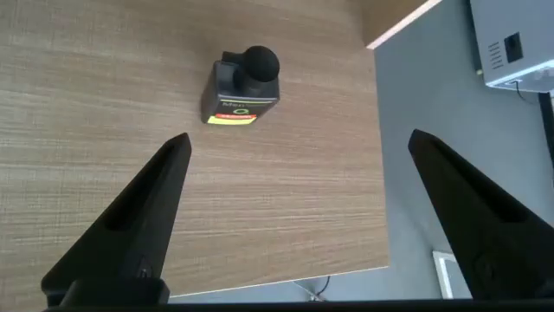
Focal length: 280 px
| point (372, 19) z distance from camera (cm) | 44.4 |
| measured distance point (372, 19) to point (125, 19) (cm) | 35.1 |
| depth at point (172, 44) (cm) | 34.0 |
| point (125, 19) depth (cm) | 32.3 |
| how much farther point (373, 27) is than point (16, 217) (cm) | 18.5 |
